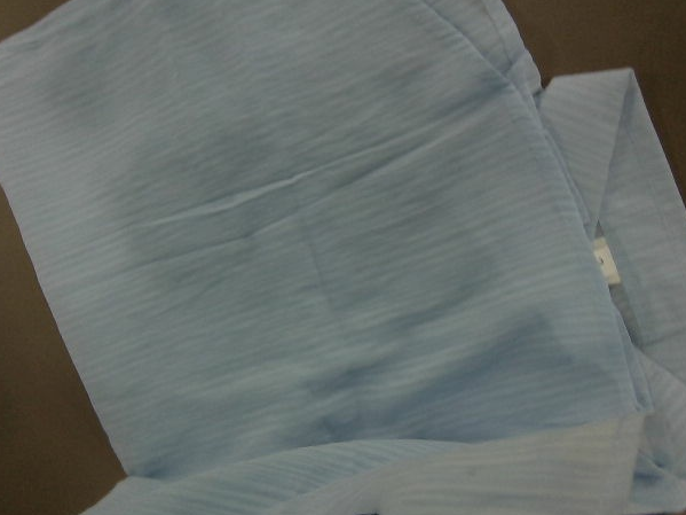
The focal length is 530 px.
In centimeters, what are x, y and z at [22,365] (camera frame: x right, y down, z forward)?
(-23.7, 8.0, 38.7)

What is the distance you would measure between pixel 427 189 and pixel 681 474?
0.207 m

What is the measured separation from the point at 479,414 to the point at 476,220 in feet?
0.368

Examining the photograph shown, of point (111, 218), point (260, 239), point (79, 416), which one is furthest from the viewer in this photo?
point (79, 416)

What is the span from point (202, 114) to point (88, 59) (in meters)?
0.090

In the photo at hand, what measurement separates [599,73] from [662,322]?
0.439 feet

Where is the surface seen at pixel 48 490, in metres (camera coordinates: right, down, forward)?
(-0.222, 0.176, 0.394)

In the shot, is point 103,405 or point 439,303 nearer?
point 439,303

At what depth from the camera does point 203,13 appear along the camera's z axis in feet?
1.060

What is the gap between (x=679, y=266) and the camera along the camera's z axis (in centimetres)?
27.6

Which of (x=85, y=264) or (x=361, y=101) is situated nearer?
(x=361, y=101)

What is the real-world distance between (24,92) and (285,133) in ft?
0.628

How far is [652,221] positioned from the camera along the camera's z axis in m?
0.277

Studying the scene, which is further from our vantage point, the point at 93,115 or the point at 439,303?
the point at 93,115

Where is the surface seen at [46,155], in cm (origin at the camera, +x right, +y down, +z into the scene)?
(-20.4, -7.0, 36.2)

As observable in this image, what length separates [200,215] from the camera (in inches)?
13.34

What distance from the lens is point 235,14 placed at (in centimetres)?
31.8

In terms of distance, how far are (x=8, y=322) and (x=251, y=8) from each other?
28.3 centimetres

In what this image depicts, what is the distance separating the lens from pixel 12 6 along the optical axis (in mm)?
355

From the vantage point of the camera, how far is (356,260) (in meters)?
0.317

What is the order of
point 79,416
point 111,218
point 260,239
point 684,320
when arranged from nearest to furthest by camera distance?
point 684,320
point 260,239
point 111,218
point 79,416

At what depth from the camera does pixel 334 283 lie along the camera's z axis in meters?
0.322

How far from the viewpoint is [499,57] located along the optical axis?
11.24 inches
